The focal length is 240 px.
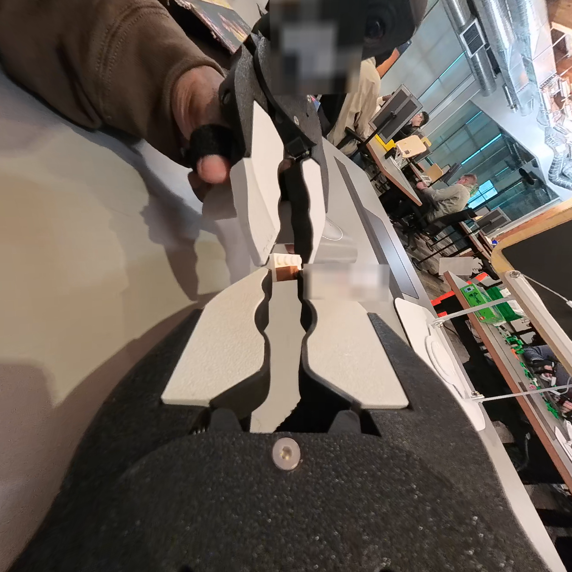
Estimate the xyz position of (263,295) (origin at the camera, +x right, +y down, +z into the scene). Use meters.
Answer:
(-0.010, 0.004, 0.103)

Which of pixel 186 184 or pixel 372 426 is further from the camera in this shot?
pixel 186 184

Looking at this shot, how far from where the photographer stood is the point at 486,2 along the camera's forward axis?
3860 mm

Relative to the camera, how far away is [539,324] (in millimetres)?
364

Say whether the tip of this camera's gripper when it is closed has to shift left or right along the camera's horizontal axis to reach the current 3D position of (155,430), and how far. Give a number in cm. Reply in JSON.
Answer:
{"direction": "left", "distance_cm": 3.1}

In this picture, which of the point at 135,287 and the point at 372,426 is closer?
the point at 372,426

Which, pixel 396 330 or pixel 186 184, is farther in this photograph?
pixel 396 330

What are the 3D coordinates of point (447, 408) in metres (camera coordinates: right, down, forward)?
(0.043, 0.032, 0.063)

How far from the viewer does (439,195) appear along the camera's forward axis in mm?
3464

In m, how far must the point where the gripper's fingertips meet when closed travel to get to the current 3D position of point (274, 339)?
0.10

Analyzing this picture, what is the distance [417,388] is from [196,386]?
0.06 m

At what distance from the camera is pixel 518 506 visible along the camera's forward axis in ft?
1.16

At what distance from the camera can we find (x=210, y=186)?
17.7 centimetres

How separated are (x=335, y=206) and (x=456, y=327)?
4.916ft

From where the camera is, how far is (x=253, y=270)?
257 mm

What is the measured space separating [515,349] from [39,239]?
86.97 inches

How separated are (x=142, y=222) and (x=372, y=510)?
23.0 centimetres

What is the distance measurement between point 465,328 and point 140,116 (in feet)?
6.10

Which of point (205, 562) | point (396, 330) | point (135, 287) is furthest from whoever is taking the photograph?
point (396, 330)

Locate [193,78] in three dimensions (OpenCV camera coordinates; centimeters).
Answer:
(-6.6, -14.8, 17.1)

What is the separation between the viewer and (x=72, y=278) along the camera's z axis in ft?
0.50

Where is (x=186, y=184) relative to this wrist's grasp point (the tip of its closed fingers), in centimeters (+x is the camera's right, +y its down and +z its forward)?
(-10.7, -10.1, 11.3)

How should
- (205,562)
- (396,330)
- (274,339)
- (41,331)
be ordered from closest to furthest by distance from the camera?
(205,562) < (41,331) < (274,339) < (396,330)

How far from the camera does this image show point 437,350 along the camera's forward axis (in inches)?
16.92

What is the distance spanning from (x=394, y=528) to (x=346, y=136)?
247.7 centimetres

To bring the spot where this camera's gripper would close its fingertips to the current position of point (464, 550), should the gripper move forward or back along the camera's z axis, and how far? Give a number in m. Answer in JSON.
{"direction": "back", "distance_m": 0.106}

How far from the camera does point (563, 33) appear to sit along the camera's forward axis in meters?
3.76
